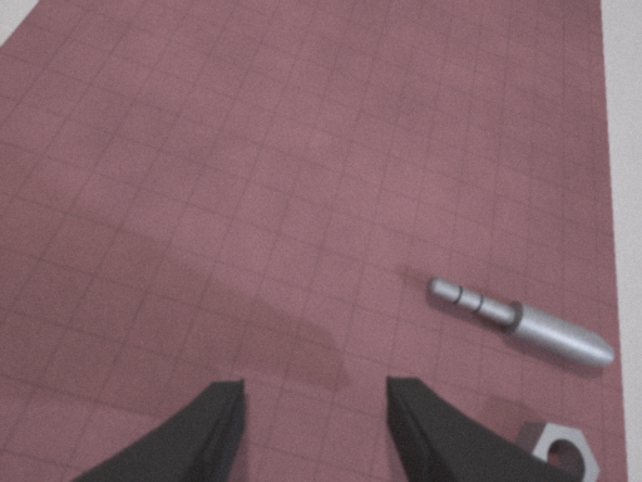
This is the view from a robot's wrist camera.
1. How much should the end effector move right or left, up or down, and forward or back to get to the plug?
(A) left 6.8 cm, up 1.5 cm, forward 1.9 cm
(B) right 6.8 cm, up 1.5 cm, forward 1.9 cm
B
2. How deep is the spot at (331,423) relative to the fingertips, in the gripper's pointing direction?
0.6 cm.
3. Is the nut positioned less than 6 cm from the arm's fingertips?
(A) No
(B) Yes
A
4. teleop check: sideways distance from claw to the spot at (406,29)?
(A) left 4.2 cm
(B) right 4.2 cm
B
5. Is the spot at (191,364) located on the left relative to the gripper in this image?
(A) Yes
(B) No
A
